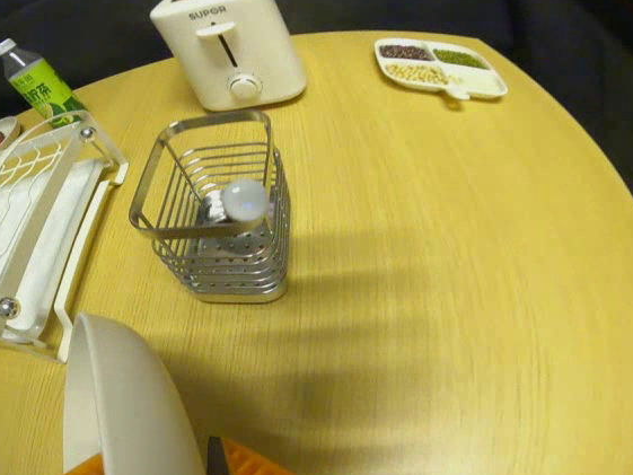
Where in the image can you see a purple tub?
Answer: This image doesn't seem to have a purple tub in it.
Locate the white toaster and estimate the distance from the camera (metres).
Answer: (x=229, y=41), 0.300 meters
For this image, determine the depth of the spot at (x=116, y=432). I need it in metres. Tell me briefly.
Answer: The camera is 0.072 meters from the spot at (x=116, y=432).
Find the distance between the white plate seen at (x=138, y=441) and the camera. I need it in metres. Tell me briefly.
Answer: Approximately 0.074 meters.
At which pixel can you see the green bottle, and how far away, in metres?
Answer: (x=41, y=82), 0.349 meters
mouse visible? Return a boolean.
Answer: false
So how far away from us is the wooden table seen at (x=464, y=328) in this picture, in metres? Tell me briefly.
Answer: 0.225 meters, roughly.
